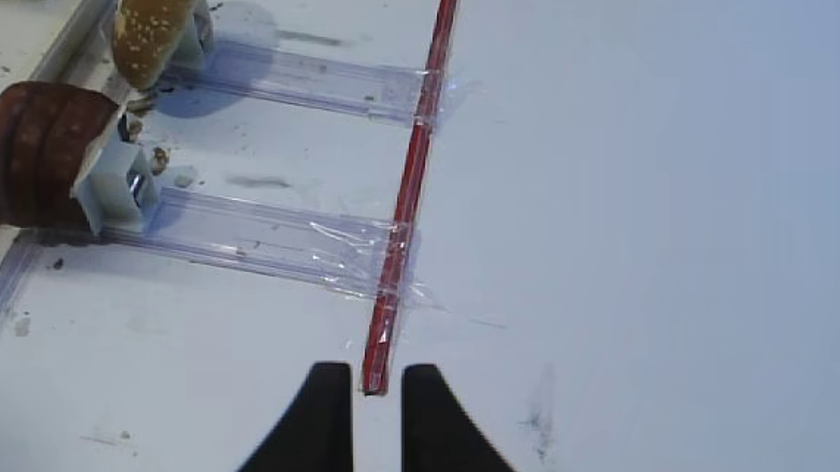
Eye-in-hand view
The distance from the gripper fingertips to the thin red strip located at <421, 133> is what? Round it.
About 28 cm
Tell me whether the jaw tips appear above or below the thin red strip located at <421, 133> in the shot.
Below
